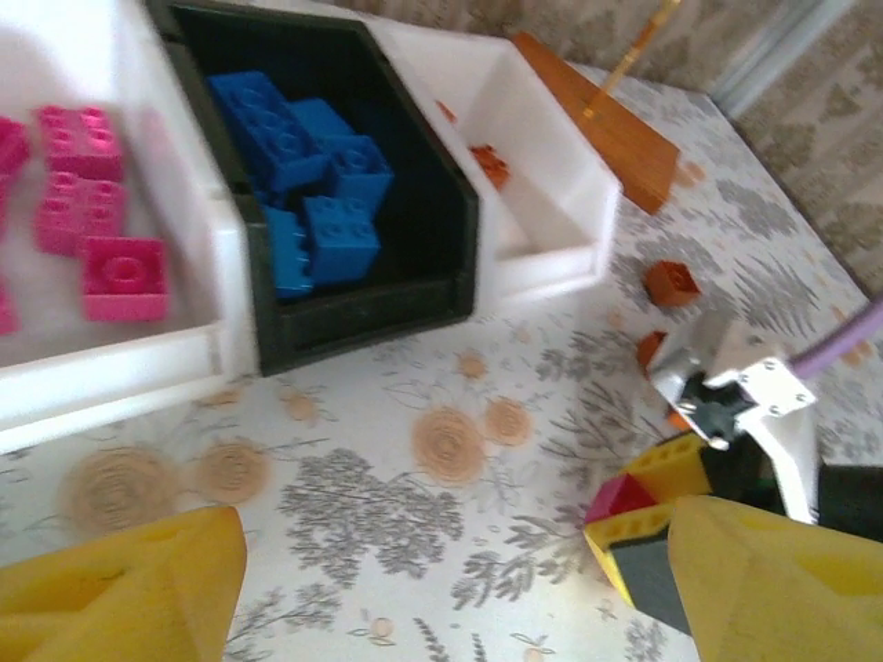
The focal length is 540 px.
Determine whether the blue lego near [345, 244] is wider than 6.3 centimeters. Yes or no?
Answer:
No
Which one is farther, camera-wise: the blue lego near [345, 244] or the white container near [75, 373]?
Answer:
The blue lego lies farther out.
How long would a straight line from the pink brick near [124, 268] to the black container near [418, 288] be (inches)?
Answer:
My estimate is 5.1 inches.
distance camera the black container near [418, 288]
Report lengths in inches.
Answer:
It's about 10.5 inches away.
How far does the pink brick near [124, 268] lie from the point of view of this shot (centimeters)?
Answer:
Maybe 23.0 centimeters.
